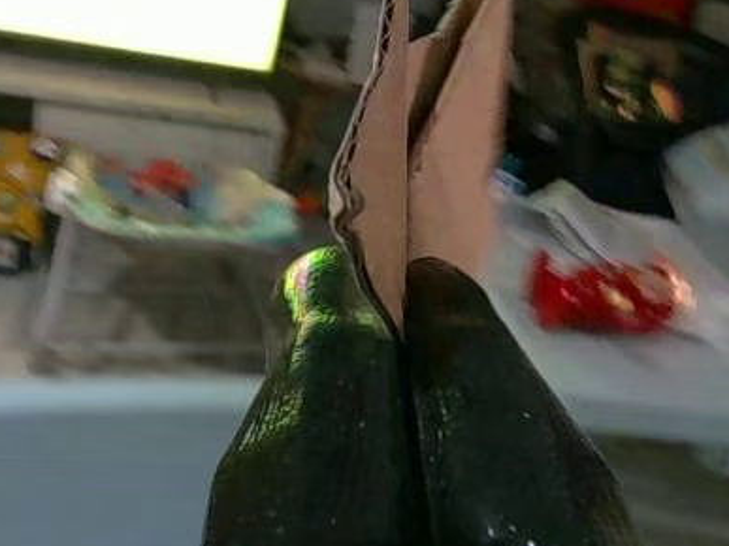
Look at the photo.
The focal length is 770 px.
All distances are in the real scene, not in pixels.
Q1. Find the distance between the point at [631, 332] and the point at [479, 300].
A1. Around 91.1 cm, point to point.

Q2. closer to camera: the point at [539, 322] or the point at [306, 392]?
A2. It looks like the point at [306, 392] is nearer.

Q3. am i right that the point at [599, 234] is further from camera than the point at [631, 332]
Answer yes or no.
A3. Yes

Q4. Tell me the distance from the viewpoint to the point at [488, 351].
A4. Roughly 7.1 cm.

Q5. distance from camera to the point at [677, 330]?
A5. Approximately 98.1 cm.

Q6. How much distance separates the camera from the point at [479, 300]?
A6. The camera is 7.9 cm from the point at [479, 300].

